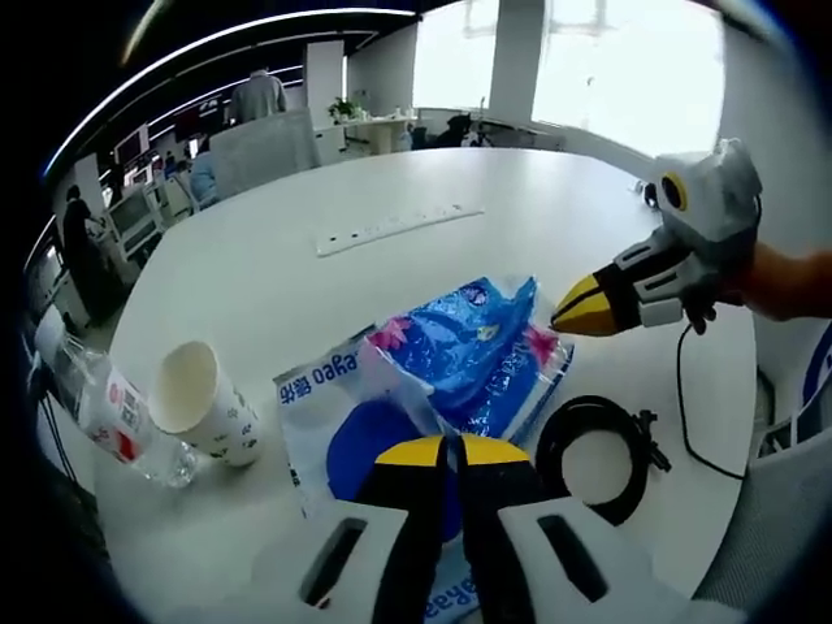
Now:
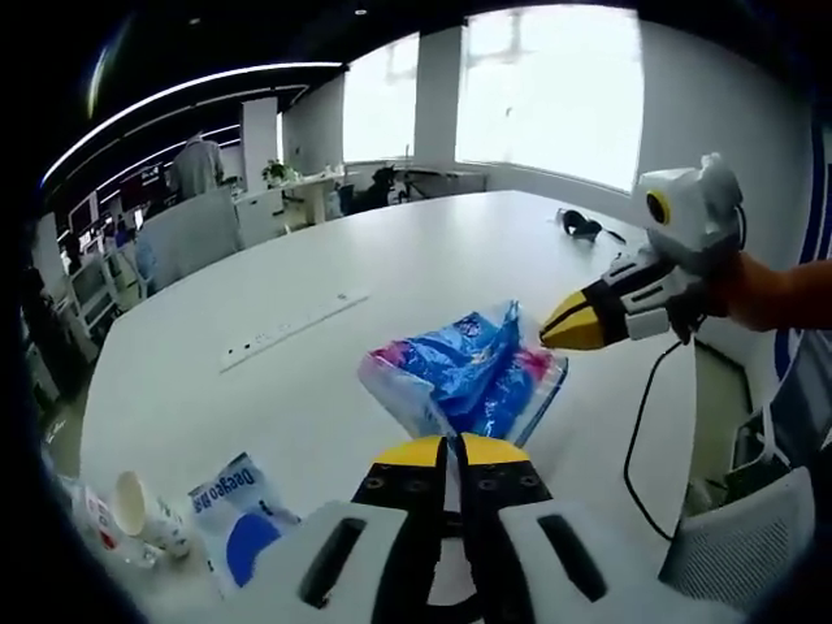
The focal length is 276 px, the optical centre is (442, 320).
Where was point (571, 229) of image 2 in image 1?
[651, 201]
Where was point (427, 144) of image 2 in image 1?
[502, 100]
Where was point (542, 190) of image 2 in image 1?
[616, 161]
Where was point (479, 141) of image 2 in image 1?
[557, 103]
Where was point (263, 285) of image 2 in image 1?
[360, 190]
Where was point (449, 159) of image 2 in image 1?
[525, 117]
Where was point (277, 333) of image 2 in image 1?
[389, 227]
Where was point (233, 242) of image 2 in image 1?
[309, 159]
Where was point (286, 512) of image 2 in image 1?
hidden
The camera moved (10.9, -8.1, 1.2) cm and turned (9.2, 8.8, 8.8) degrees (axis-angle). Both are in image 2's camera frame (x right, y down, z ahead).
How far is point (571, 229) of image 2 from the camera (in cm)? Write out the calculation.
Match in image 1: (651, 201)
Lens distortion: too large to triangulate
Estimated depth ≈ 92.1 cm
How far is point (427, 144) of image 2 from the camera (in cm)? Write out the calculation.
Match in image 1: (502, 100)
Lens distortion: too large to triangulate
Estimated depth ≈ 253.1 cm
